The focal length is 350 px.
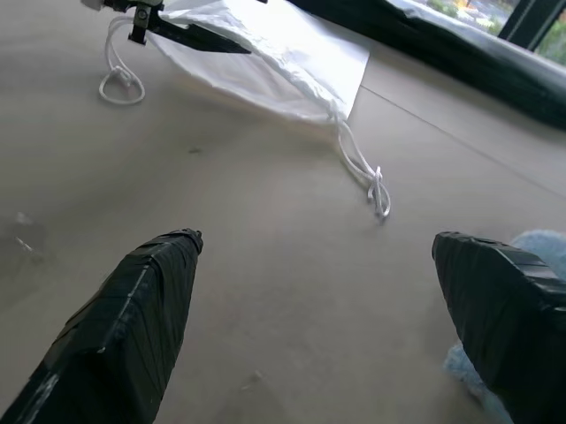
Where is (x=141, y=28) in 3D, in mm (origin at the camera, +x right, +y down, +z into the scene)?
(-100, -134, 250)

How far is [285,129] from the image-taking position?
27.8 cm

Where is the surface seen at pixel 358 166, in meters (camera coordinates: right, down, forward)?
(0.060, -0.035, 0.263)

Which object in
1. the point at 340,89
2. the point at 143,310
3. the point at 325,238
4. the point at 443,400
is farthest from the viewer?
the point at 340,89

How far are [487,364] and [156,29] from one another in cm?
28.1

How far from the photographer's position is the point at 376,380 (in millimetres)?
145

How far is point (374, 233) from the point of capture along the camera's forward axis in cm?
21.5

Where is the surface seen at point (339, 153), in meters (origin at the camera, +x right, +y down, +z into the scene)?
(0.047, -0.046, 0.270)

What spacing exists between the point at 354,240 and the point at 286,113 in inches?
5.29

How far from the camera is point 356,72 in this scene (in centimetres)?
40.3

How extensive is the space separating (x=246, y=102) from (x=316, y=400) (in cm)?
23.5

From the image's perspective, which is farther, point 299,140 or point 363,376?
point 299,140

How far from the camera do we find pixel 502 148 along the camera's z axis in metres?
0.348

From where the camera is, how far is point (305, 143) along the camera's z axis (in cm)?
27.0

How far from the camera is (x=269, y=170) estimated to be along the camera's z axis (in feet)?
0.793

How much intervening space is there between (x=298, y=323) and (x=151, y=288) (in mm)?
103

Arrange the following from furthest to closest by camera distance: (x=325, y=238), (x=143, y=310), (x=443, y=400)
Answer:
(x=325, y=238) > (x=443, y=400) > (x=143, y=310)

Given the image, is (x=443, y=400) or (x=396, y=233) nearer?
(x=443, y=400)

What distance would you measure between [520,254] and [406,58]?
1.576 feet

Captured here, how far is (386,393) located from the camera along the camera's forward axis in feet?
0.465

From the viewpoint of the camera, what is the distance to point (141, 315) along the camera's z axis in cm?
6.2

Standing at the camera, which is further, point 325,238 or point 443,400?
point 325,238

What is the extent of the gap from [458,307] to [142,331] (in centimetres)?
7.5
